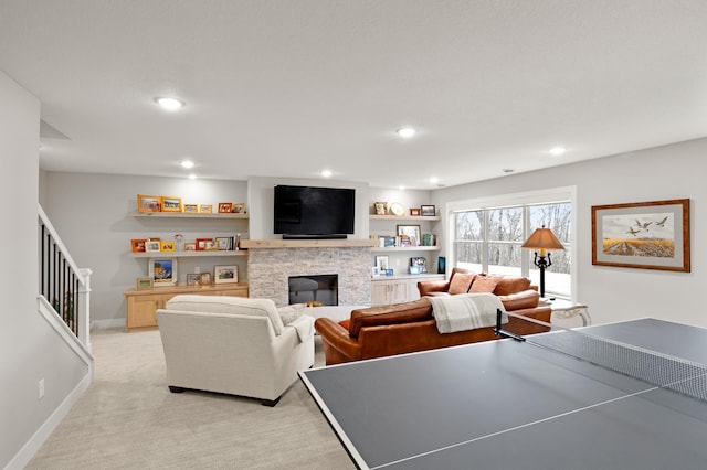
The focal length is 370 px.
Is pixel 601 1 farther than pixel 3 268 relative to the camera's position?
No

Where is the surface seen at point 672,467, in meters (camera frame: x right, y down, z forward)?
(0.80, 0.59, 0.93)

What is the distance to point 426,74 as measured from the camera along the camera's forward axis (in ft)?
7.20

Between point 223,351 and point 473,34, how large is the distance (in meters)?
2.86

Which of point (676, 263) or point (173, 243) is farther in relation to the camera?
point (173, 243)

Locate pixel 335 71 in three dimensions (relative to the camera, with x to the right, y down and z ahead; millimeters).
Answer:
(-106, -958, 2160)

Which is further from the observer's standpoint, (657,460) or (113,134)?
(113,134)

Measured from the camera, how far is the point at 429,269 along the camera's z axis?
26.5ft

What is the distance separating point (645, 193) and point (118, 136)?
18.1ft

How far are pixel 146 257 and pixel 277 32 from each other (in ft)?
17.4

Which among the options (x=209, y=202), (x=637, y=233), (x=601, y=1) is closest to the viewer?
(x=601, y=1)

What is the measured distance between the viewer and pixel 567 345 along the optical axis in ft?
6.45

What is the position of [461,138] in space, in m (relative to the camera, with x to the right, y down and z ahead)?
(1.06, -0.95, 3.64)

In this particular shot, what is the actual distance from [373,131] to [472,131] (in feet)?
2.97

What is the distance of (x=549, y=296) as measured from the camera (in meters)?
5.38

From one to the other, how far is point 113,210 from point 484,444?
6.39m

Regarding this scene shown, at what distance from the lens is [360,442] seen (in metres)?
1.06

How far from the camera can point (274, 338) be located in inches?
119

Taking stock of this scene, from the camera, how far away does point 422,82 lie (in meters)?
2.30

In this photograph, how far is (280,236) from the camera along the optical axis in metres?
6.18

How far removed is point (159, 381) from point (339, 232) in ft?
11.9

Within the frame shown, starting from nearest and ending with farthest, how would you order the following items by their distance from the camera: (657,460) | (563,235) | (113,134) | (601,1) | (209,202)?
(657,460)
(601,1)
(113,134)
(563,235)
(209,202)

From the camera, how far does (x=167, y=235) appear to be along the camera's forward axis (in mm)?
6129
